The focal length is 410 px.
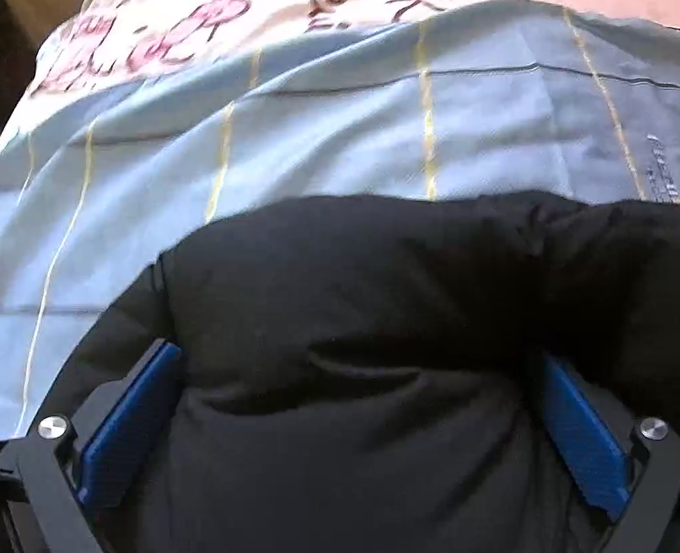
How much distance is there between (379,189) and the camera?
0.846 feet

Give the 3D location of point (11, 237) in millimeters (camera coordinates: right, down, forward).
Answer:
(-327, -26, 313)

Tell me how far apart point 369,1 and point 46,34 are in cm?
125.9

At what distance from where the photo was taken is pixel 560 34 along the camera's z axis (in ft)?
0.954

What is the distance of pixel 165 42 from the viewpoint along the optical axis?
39.2 centimetres

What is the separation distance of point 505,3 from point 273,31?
0.753 ft

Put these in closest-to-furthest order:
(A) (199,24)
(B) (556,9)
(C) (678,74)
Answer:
(C) (678,74) → (B) (556,9) → (A) (199,24)

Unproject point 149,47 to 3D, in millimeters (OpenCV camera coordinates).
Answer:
(-230, -262, 396)

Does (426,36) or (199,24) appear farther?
(199,24)

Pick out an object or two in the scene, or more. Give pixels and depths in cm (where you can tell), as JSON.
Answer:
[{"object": "light blue checked sheet", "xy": [352, 119], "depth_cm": 28.2}, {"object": "black puffy jacket", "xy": [419, 281]}]

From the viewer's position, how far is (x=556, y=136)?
254mm

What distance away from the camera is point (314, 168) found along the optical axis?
0.271 meters

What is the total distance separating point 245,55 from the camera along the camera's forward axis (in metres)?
0.315

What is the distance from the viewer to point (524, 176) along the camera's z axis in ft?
0.807

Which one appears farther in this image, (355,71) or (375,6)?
(375,6)

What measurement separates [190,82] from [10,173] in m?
0.269

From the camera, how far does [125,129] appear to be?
318 millimetres

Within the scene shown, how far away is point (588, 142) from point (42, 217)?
467 mm
